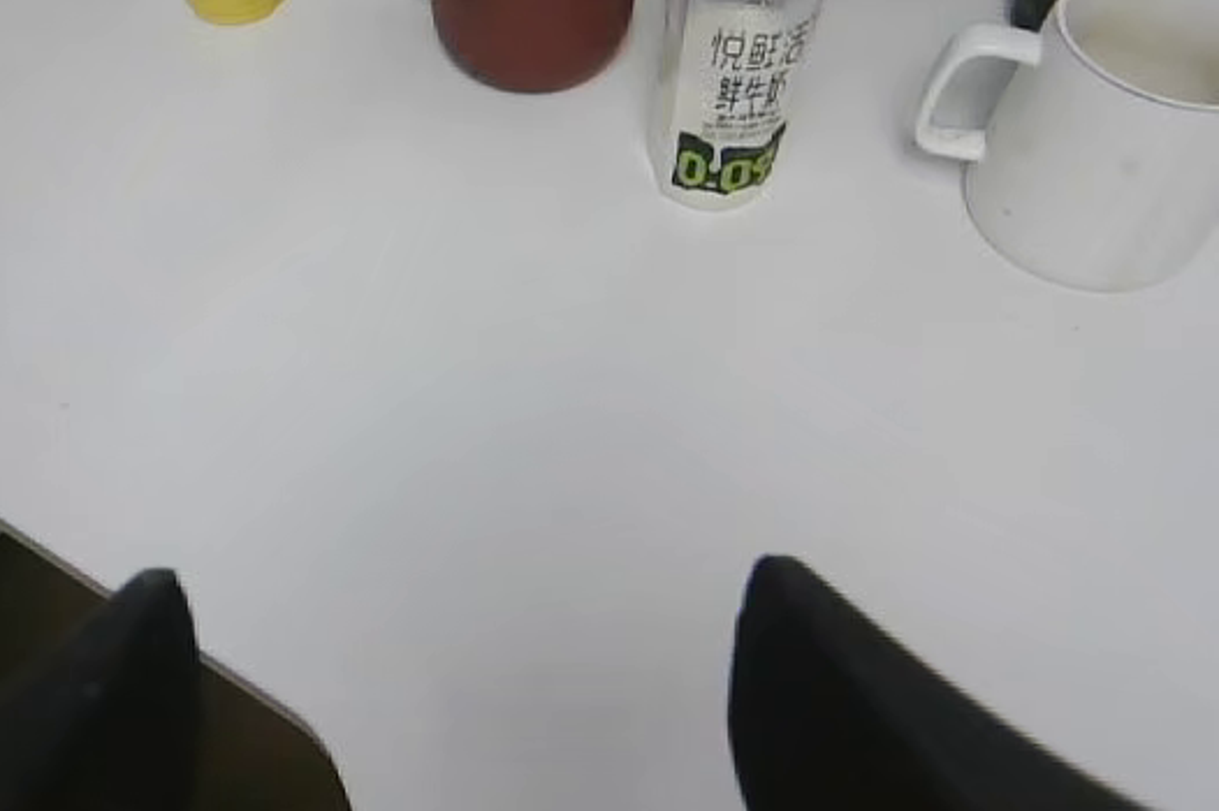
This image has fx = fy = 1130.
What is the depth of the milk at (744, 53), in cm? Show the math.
True span ≈ 5.3 cm
Edge pixels: (661, 41), (801, 62)
Apparent span = √((801 − 661)² + (62 − 41)²) = 142 px
Depth = focal length × true span / apparent span = 1130 × 5.3 / 142 = 42.2 cm
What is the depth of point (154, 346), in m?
0.425
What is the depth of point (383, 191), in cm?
46.6
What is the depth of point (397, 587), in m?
0.369
